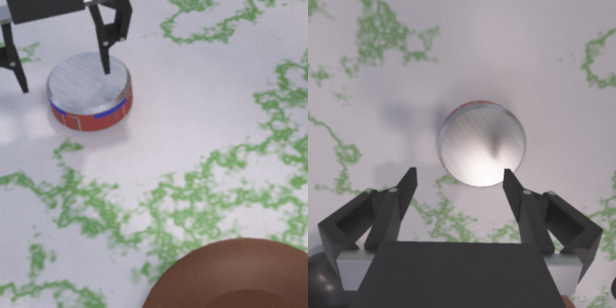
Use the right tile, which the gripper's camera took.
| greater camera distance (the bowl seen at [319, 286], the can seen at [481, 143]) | The bowl. |
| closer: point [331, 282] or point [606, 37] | Point [606, 37]. |
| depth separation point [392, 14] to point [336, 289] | 108 millimetres. |
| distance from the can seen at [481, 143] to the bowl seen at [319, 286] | 303 millimetres. |
